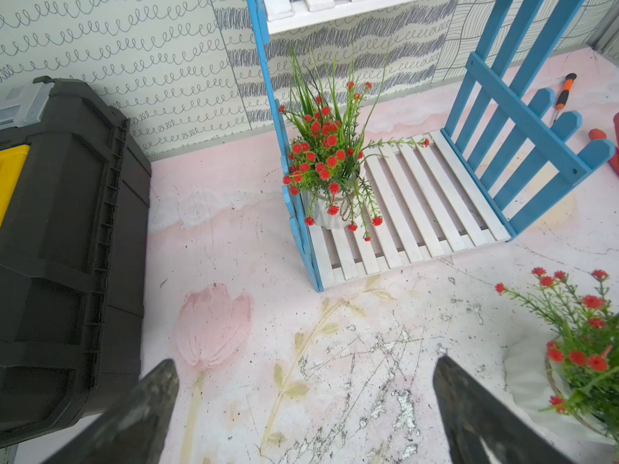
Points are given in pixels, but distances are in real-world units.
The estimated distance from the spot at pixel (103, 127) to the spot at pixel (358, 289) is 43.1 cm.
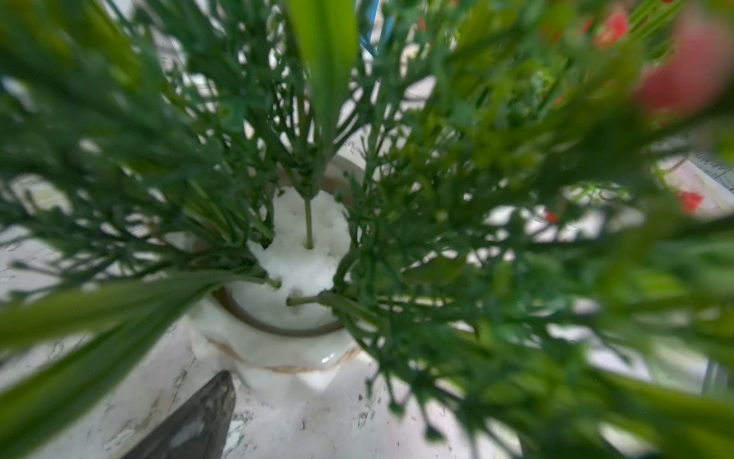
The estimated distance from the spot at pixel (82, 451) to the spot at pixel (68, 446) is 0.5 cm.
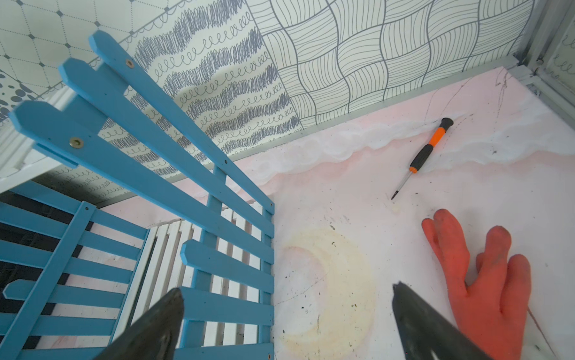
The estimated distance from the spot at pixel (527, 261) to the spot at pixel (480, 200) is 8.4 cm.
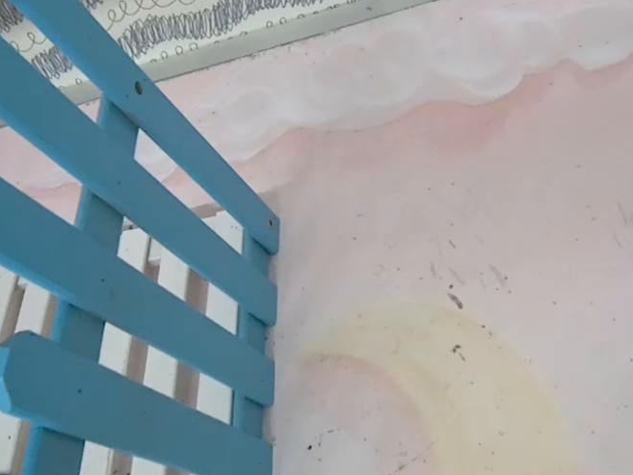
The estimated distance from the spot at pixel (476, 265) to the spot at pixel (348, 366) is 7.9 cm.
